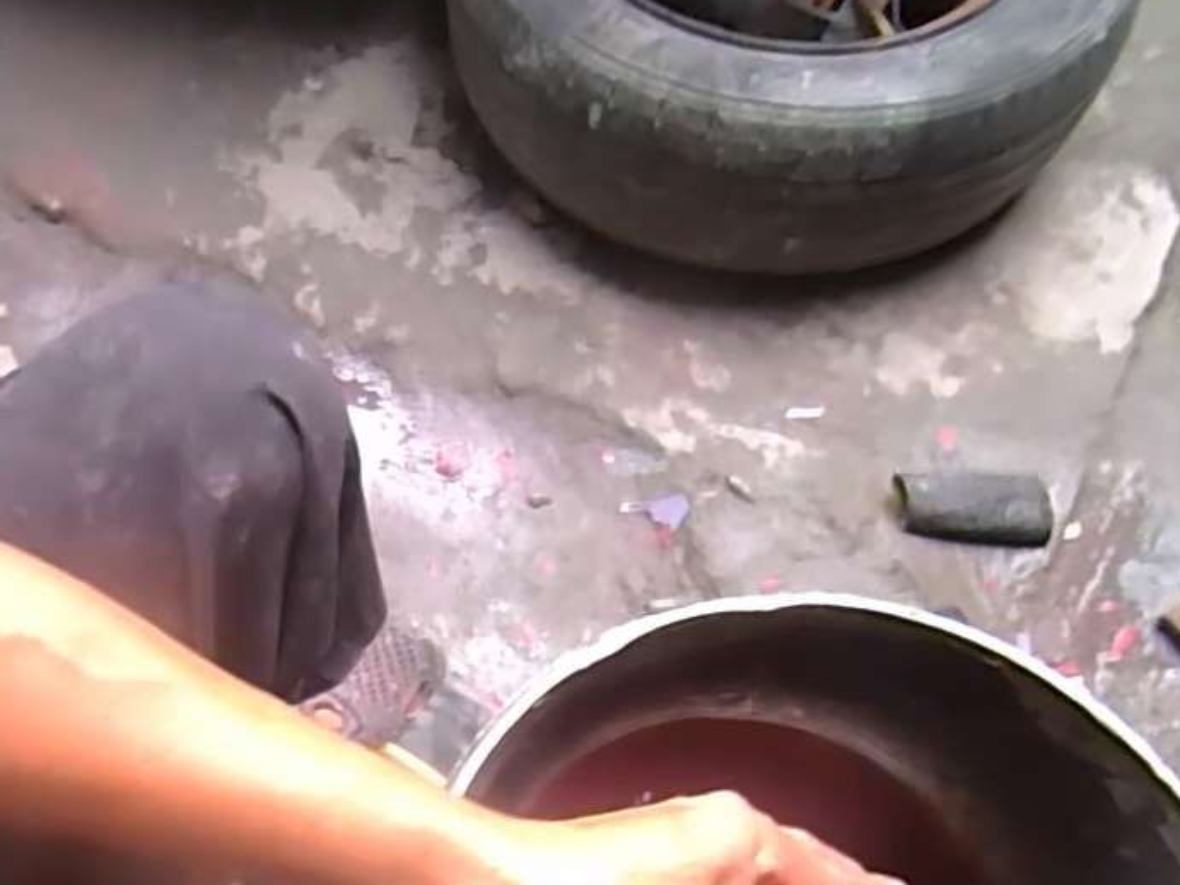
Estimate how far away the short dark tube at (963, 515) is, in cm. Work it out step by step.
Opposite edges: (892, 502), (1054, 514)
True size: about 13.0 cm
Size in the image = sqrt((1054 - 892)^2 + (514 - 502)^2) = 162 px
Focal length: about 960 px
Depth = focal length * true size / size in the image = 960 * 13.0 / 162 = 77.0 cm
